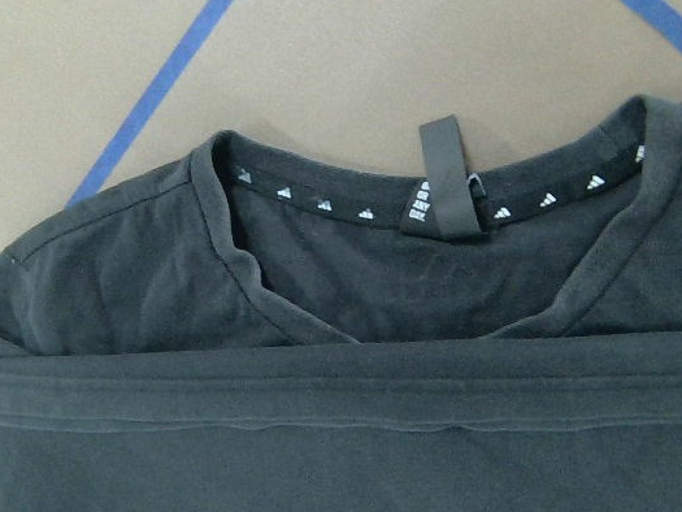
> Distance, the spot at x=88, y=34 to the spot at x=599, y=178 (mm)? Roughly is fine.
250 millimeters.
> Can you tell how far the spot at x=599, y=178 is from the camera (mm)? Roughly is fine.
247 millimeters.
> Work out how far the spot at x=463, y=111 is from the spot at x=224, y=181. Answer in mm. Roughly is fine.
115 millimeters.
